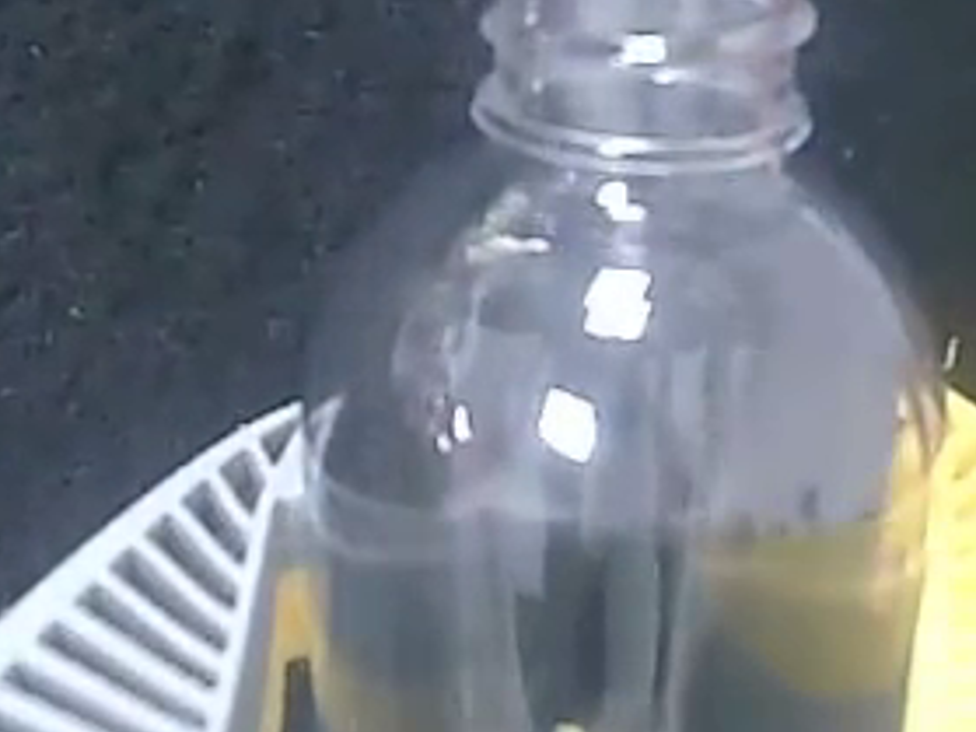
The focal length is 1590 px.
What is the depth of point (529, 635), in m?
0.102
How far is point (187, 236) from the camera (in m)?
0.176
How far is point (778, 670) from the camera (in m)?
0.102
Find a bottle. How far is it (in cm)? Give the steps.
Position in the image: (599, 618)
Opposite edges: (309, 485), (925, 485)
Apparent size = 925 - 309 = 616 px
Real size ≈ 4.3 cm
Depth = focal length * real size / apparent size = 1590 * 4.3 / 616 = 11.1 cm
